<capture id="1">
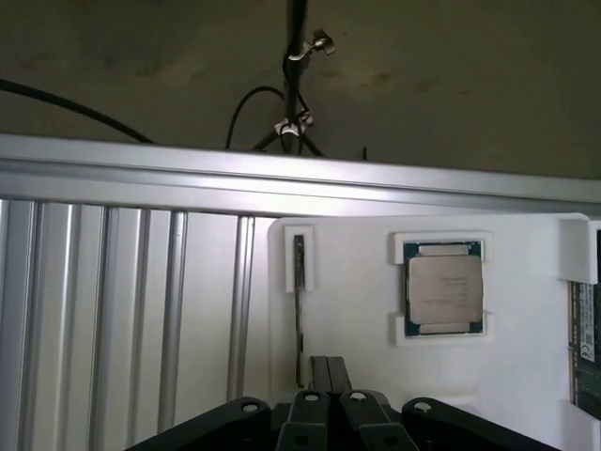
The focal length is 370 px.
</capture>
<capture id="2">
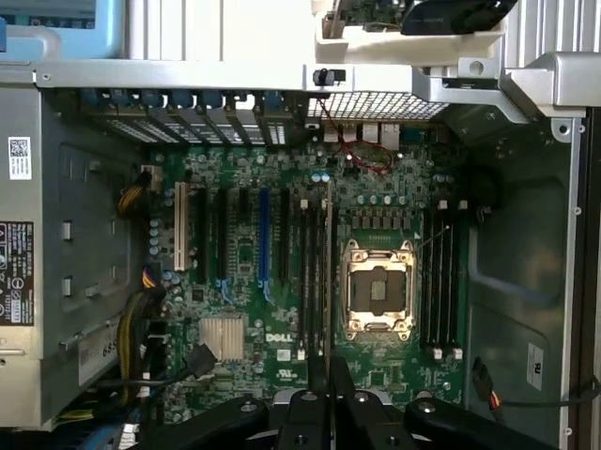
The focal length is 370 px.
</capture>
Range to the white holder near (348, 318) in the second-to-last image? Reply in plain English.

Roughly 21.6 centimetres from the viewpoint.

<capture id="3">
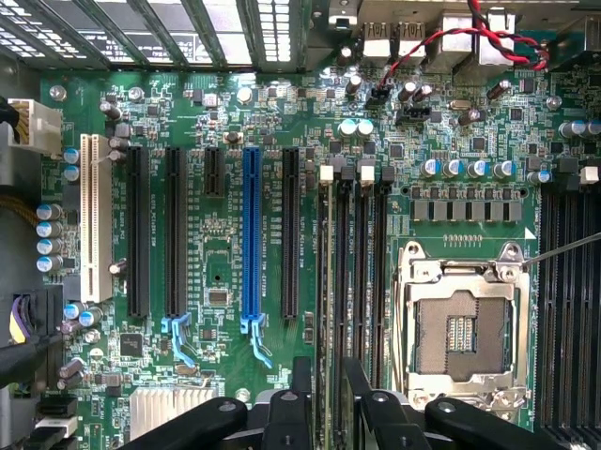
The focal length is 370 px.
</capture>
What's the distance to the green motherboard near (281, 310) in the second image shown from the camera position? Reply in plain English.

I'd estimate 37.6 centimetres.

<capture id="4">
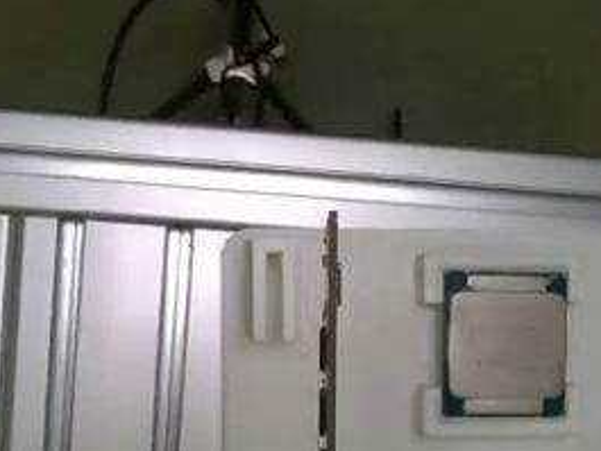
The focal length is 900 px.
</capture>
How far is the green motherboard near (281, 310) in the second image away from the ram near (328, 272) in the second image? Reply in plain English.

Best guess: 6.2 centimetres.

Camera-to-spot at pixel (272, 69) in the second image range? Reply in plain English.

I'd say 21.8 centimetres.

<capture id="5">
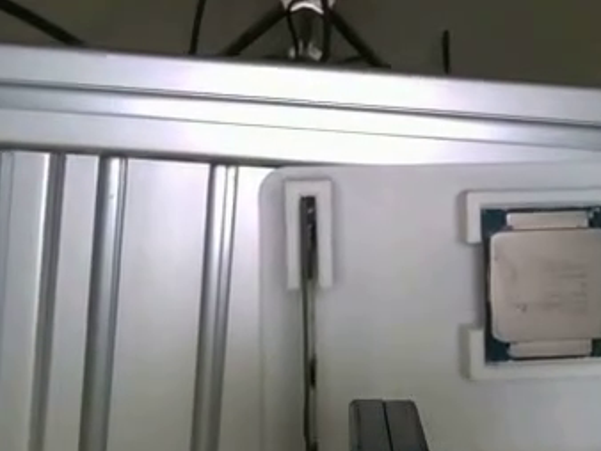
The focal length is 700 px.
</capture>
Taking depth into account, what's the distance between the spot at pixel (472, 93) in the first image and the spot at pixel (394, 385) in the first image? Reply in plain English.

Estimated: 114.0 centimetres.

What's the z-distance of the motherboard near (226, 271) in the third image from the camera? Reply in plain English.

The depth is 28.3 centimetres.

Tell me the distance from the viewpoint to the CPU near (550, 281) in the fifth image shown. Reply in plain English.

Somewhere near 23.6 centimetres.

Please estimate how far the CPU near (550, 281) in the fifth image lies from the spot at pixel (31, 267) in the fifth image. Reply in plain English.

It's about 18.3 centimetres.

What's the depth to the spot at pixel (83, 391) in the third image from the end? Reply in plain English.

Close to 28.5 centimetres.

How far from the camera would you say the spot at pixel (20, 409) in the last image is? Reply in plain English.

Somewhere near 26.0 centimetres.

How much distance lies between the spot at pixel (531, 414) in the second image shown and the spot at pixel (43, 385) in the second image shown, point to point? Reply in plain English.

About 33.0 centimetres.

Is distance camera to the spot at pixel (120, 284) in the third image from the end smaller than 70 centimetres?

Yep.

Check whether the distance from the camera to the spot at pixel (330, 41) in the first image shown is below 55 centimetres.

Yep.

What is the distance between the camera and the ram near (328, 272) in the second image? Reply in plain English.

Close to 36.5 centimetres.

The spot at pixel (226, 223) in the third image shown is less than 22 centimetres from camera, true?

Nope.

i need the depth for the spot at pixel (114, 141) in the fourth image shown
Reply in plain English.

It's about 32.9 centimetres away.

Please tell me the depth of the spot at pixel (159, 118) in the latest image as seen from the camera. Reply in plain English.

It's 25.4 centimetres away.

